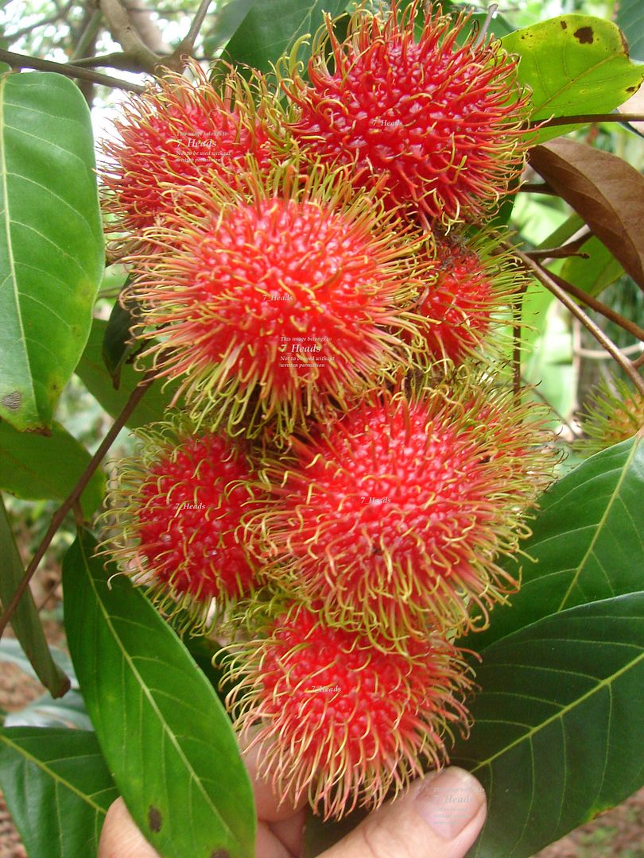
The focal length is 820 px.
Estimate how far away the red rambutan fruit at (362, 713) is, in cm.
17.6
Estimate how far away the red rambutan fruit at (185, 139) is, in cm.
18.7
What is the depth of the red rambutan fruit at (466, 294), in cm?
18.7
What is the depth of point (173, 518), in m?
0.188
